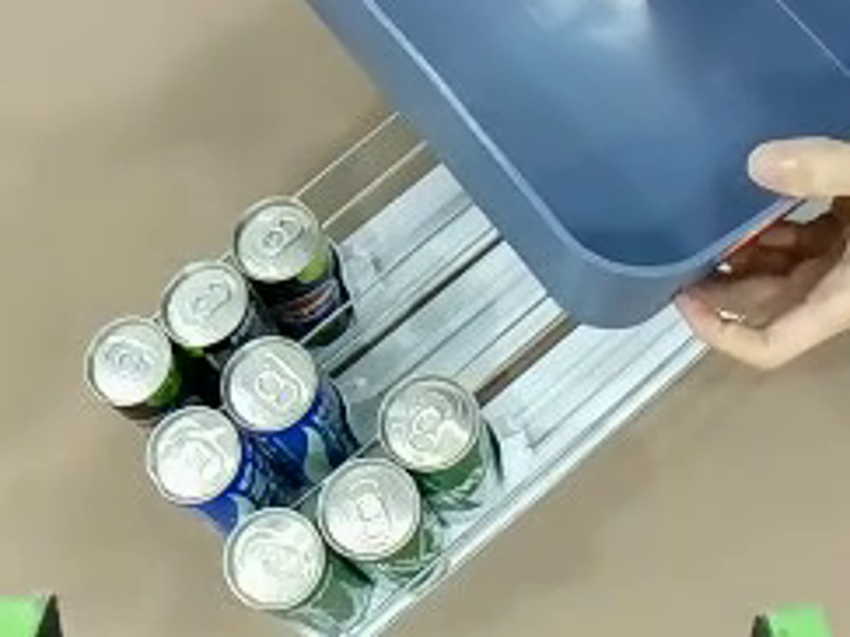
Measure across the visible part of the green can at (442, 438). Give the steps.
Physical span ≈ 4.7 cm
Edges: (407, 471), (477, 407)
Apparent span = √((477 − 407)² + (471 − 407)²) = 95 px
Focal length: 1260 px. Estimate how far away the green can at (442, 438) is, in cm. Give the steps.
Depth = focal length × physical span / apparent span = 1260 × 4.7 / 95 = 62.3 cm
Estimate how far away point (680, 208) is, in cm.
54.7
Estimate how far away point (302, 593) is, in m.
0.61
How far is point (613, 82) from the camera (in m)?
0.58
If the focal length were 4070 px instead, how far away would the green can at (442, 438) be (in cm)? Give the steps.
Depth = focal length × physical span / apparent span = 4070 × 4.7 / 95 = 201.4 cm
